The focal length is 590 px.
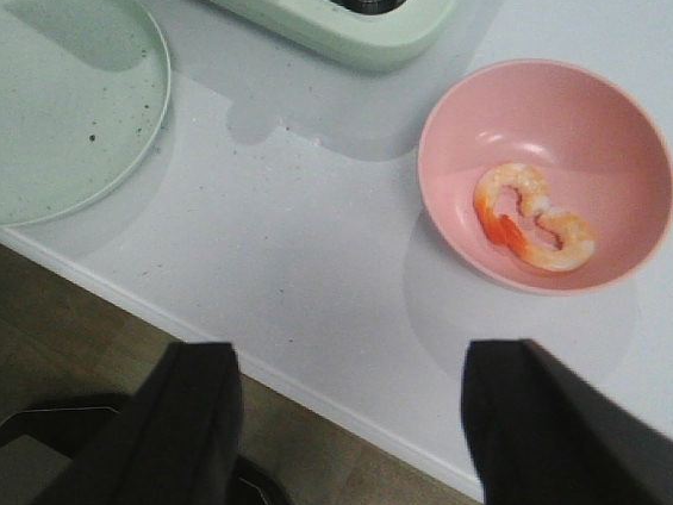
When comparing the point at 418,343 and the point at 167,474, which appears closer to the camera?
the point at 167,474

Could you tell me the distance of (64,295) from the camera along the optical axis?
3.755ft

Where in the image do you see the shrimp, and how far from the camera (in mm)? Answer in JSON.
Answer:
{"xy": [531, 218], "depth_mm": 351}

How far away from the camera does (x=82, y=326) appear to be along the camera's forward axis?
3.700 ft

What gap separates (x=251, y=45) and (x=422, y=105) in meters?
0.121

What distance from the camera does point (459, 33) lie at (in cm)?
39.9

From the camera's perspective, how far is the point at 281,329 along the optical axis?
337mm

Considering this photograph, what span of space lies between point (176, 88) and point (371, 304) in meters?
0.189

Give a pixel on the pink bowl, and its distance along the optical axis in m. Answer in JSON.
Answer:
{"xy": [580, 111], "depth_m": 0.337}

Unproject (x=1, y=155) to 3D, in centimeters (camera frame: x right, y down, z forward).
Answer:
(-20.4, -5.9, 35.9)

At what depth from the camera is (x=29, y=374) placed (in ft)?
3.640

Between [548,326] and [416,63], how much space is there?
0.622 feet

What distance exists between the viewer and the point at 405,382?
12.98 inches

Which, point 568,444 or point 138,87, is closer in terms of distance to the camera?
point 568,444

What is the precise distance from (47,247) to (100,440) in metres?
0.296

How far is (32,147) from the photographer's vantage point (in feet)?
1.185

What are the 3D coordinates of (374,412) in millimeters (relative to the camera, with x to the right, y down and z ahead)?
(21, 87, 324)

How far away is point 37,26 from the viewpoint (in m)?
0.387

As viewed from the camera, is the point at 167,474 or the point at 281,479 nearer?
the point at 167,474
